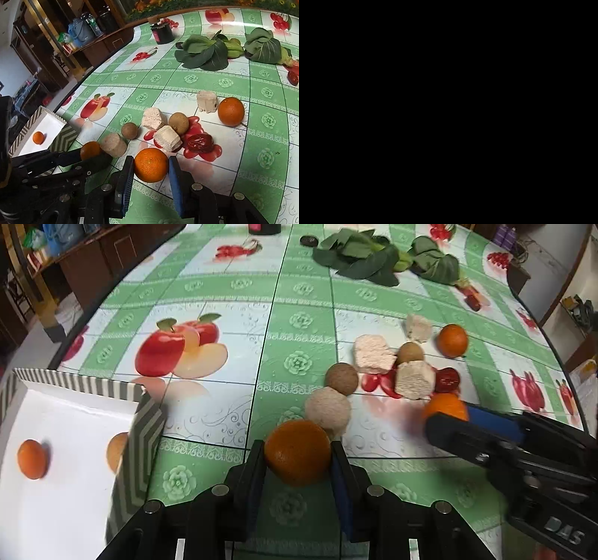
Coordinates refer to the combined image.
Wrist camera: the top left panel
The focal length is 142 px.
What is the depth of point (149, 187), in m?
0.139
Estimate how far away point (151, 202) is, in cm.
12.8
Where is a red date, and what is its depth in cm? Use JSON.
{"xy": [200, 143], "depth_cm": 12.9}
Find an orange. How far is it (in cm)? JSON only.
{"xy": [151, 164], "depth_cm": 11.0}
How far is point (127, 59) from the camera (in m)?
0.383
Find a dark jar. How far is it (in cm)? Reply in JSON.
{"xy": [162, 33], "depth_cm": 33.9}
